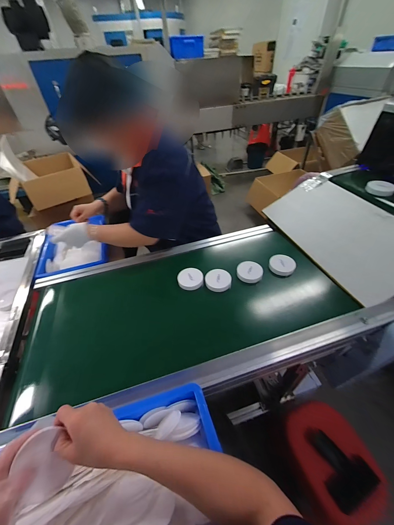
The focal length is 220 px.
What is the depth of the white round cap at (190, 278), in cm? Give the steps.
Edges: (176, 279), (203, 279)
Actual size: about 8.4 cm
Apparent size = 203 - 176 = 27 px
Distance = focal length * actual size / apparent size = 220 * 8.4 / 27 = 68.4 cm
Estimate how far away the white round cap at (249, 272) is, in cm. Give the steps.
Edges: (236, 272), (263, 272)
Actual size: about 8.4 cm
Apparent size = 263 - 236 = 27 px
Distance = focal length * actual size / apparent size = 220 * 8.4 / 27 = 68.4 cm
